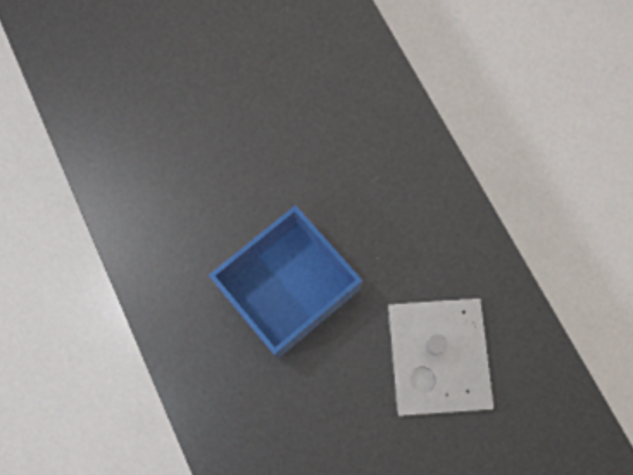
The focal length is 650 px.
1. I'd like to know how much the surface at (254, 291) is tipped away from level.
0 degrees
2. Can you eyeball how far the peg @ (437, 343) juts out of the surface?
1.2 in
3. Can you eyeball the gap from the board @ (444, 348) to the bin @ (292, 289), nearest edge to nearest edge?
2.0 in
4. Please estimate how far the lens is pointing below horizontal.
73 degrees
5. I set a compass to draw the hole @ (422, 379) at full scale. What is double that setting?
1.5 in
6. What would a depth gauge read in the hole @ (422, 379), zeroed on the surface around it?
0.5 in
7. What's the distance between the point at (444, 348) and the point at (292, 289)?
9.9 in
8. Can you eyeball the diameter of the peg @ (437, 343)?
1.1 in
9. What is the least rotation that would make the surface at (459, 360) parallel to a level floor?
0 degrees
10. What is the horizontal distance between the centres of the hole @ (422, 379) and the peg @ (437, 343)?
2.1 in
